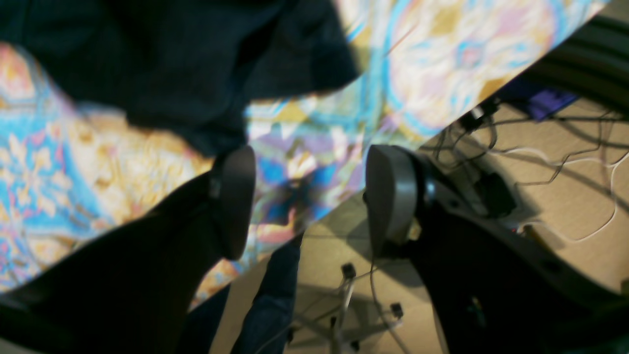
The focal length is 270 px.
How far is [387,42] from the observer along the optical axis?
13.1 centimetres

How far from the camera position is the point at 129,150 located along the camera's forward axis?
159mm

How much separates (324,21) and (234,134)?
7.7 centimetres

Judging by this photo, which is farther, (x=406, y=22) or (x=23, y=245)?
(x=23, y=245)

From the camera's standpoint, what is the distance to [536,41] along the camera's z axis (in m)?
0.128

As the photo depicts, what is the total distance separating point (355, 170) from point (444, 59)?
0.076 meters

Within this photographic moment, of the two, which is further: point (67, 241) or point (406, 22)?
point (67, 241)

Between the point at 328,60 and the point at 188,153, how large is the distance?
0.319ft

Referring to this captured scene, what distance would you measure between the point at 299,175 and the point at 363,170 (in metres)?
0.041

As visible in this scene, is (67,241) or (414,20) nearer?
(414,20)

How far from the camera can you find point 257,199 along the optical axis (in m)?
0.181

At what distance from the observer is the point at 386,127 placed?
0.152 m

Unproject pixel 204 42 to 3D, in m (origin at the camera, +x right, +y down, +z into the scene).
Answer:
(-0.057, -0.067, 0.131)

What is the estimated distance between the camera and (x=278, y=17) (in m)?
0.126

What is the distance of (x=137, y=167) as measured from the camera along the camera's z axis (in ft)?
0.544

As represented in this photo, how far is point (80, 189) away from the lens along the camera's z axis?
176 millimetres

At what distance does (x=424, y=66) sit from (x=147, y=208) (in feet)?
0.642

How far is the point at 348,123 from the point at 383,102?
0.87 inches

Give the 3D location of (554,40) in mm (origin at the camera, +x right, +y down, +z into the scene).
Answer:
(114, -68, 128)

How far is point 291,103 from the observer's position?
147 mm

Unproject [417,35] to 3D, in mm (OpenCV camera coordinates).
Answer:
(47, -70, 129)
